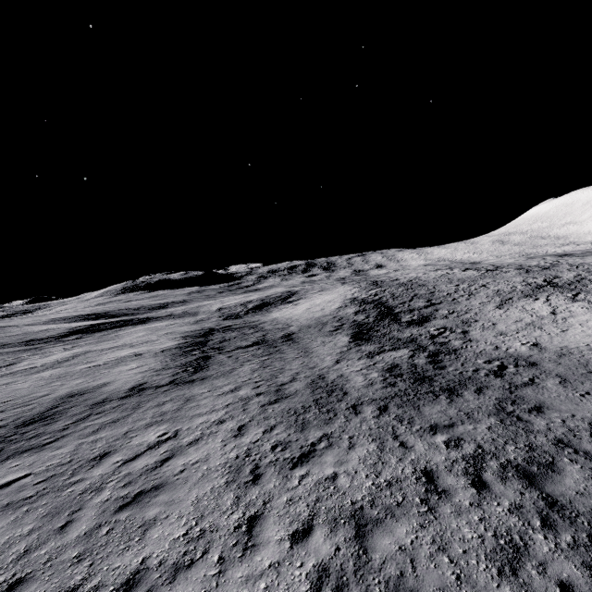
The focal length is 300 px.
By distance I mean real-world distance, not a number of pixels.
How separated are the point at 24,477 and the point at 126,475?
10.1ft

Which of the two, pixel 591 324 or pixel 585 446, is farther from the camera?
pixel 591 324

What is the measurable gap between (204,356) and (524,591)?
18344mm

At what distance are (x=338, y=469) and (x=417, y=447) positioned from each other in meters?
2.37

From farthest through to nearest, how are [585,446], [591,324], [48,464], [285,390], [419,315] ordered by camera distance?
[419,315]
[591,324]
[285,390]
[48,464]
[585,446]

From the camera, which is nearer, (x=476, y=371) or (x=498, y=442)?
(x=498, y=442)

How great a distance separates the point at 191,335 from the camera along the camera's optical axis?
1087 inches

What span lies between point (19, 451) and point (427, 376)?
15.8m

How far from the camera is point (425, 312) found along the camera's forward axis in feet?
92.6

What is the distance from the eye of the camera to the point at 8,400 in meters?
14.9

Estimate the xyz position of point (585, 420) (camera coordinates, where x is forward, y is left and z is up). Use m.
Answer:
(8.91, -8.71, -3.75)

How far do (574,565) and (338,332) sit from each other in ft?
65.5

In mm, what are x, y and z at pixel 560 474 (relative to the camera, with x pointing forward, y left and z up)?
(6691, -5970, -4046)

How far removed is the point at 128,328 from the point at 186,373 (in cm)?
2498

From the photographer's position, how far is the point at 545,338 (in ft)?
59.6

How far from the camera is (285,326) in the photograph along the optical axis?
1137 inches

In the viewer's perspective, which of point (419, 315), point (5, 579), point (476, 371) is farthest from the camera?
point (419, 315)

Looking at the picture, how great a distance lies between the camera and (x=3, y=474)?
8555 millimetres

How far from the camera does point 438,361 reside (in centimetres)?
1596

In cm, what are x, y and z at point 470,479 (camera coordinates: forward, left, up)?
(672, -396, -417)

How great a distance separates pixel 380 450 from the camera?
26.7 feet

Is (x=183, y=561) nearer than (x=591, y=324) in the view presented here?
Yes

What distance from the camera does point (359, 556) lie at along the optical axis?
5105 millimetres
